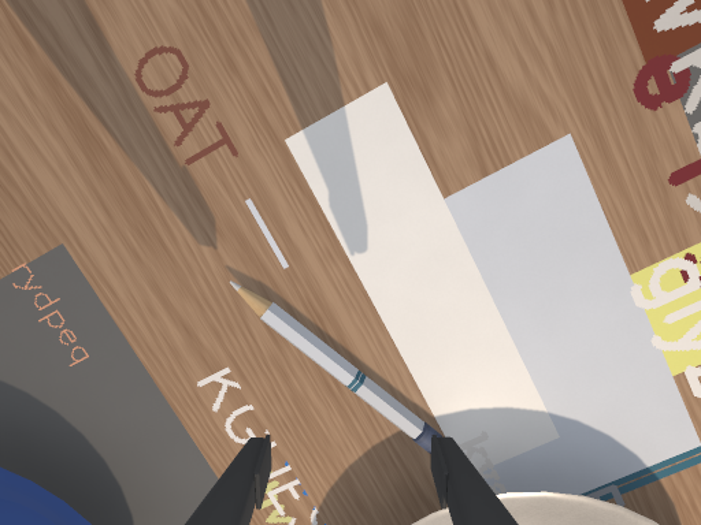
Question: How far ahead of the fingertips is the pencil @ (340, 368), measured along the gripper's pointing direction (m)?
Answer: 0.037 m

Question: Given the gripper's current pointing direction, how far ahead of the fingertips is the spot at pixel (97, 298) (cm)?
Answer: 4.8 cm

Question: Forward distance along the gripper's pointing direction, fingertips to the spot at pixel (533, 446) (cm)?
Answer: 4.1 cm

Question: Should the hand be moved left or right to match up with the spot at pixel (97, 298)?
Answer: Left

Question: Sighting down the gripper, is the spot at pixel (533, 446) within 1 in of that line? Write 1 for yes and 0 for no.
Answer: 0

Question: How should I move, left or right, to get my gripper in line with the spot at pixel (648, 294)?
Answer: Right

